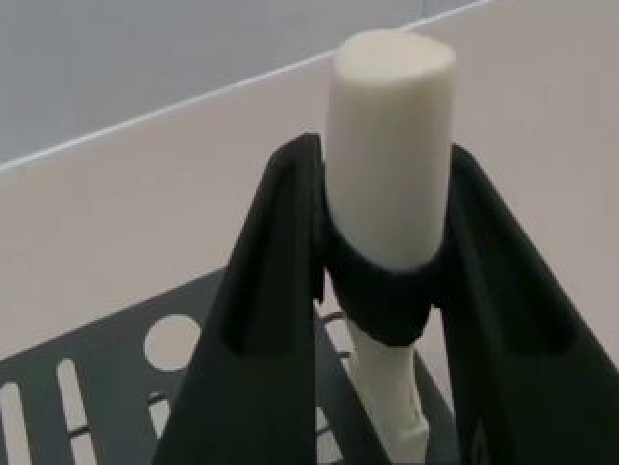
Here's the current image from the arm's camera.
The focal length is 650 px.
I need to know if point (493, 100) is closer than 1000 millimeters to the camera. yes
How far away from the viewer does point (80, 273) sit? No need to be exact. 508 millimeters
Does point (550, 150) sit beyond the 230 millimeters mark from the camera? yes
Work out how far point (489, 82) is from the camera's viewpoint. No need to be exact. 581 millimeters
Compare point (183, 78) with point (114, 273): which one is closer to the camera? point (114, 273)
What's the z-distance of point (221, 227) from the camera? No need to be exact. 517 millimeters
What is the true 3D distance from point (489, 82) to point (221, 227)? No need to be exact. 276 millimeters
